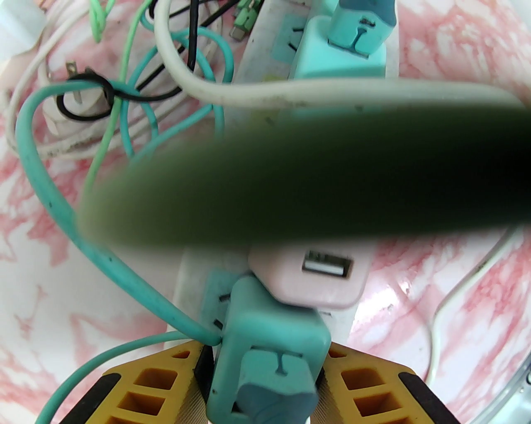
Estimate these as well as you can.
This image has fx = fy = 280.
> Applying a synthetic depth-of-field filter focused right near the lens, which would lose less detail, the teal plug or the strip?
The teal plug.
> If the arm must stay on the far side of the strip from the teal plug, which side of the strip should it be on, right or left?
Left.
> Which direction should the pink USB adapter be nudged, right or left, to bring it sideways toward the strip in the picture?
Left.
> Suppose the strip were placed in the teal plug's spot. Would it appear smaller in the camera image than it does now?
No.
